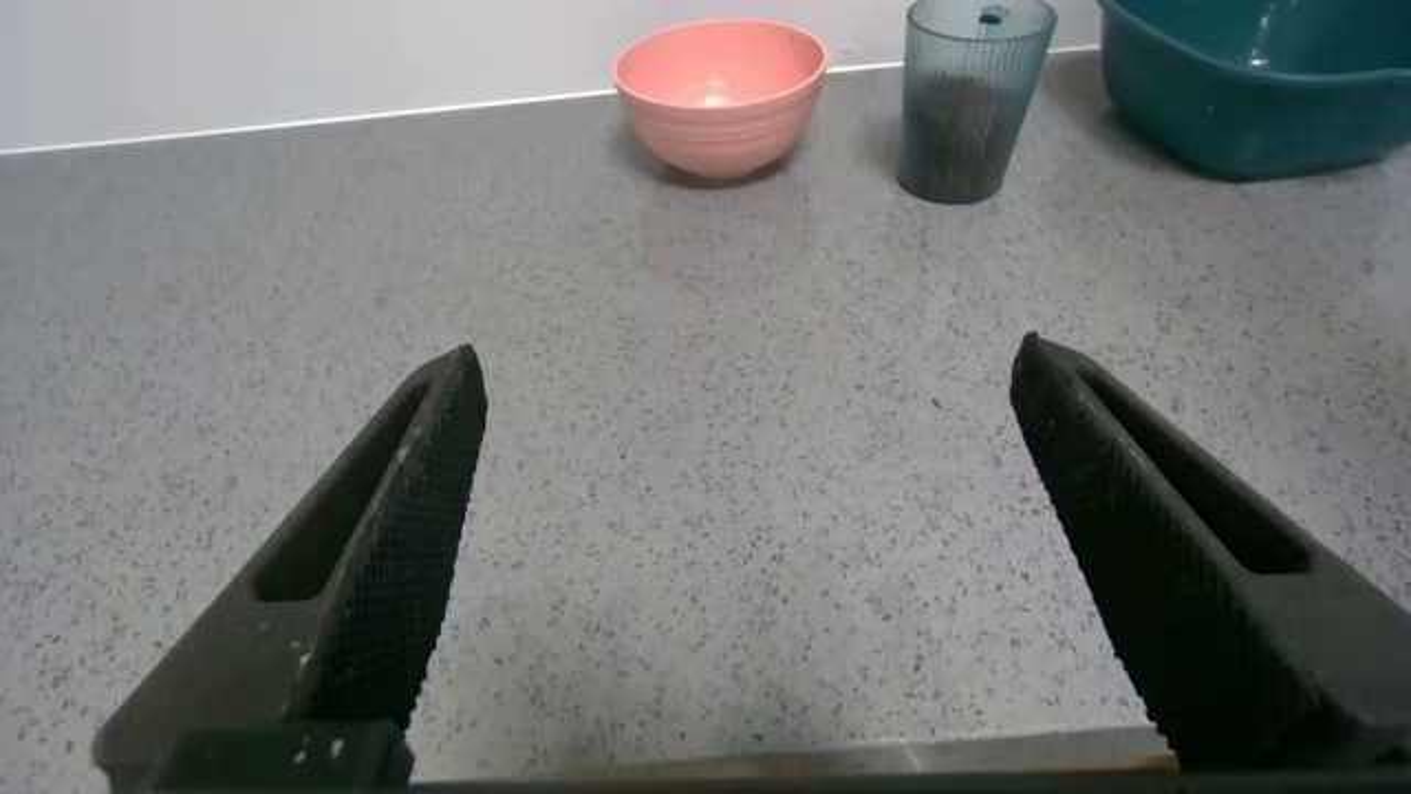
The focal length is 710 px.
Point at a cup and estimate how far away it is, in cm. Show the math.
Location: (971, 100)
Edge pixels: (903, 98), (1029, 104)
Apparent size = √((1029 - 903)² + (104 - 98)²) = 126 px
True size ≈ 7.3 cm
Distance from the camera = focal length × true size / apparent size = 710 × 7.3 / 126 = 41.1 cm
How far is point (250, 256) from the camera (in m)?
0.49
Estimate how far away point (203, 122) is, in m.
0.64
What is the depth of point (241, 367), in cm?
41.1
